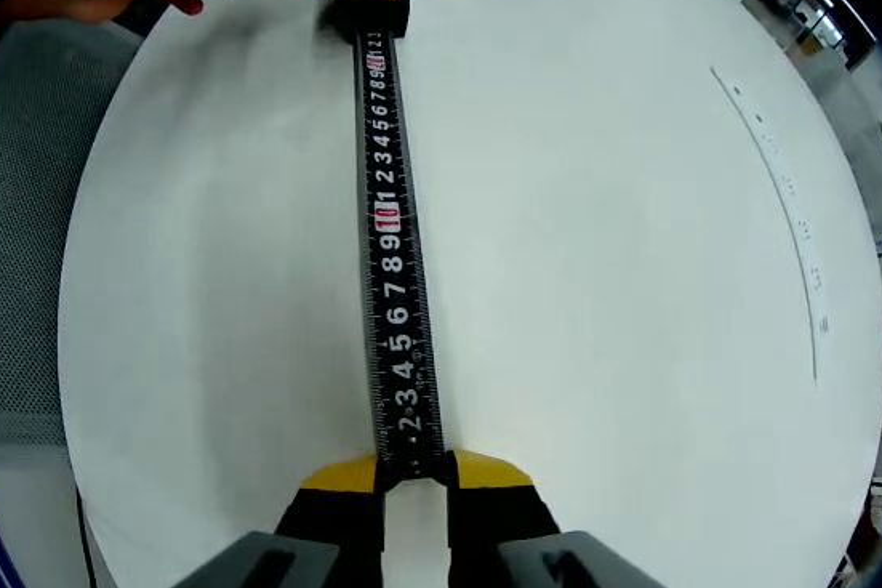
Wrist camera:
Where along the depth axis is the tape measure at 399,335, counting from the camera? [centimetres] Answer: 11.9 centimetres.
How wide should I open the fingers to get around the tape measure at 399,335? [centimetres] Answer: 2.2 centimetres.
